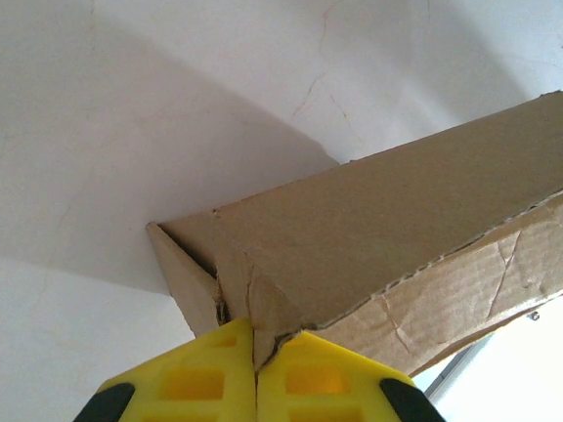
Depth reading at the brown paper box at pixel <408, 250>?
7.0 centimeters, roughly.

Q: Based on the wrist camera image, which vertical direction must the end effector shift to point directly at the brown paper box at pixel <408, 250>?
Go up.

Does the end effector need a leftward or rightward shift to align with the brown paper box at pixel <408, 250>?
Right, as far as I can tell.

